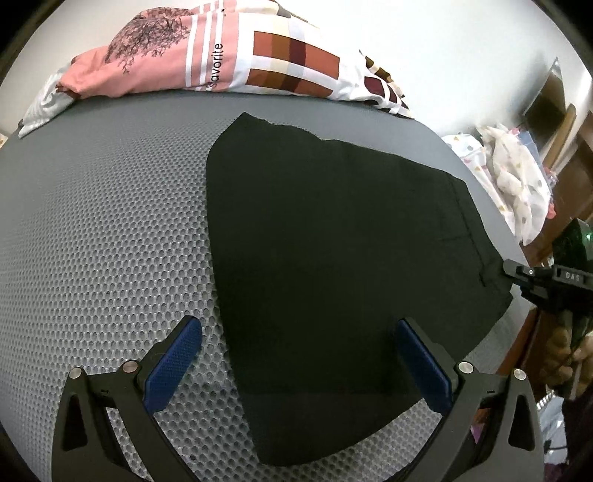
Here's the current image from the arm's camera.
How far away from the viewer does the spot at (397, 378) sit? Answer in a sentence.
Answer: The spot at (397, 378) sits about 107 mm away.
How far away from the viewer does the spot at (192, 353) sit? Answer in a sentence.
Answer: The spot at (192, 353) sits about 101 mm away.
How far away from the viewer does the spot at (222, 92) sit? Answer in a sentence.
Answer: The spot at (222, 92) sits about 293 mm away.
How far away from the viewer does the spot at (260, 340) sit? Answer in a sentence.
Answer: The spot at (260, 340) sits about 110 mm away.
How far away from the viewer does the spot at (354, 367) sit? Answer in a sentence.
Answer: The spot at (354, 367) sits about 107 mm away.
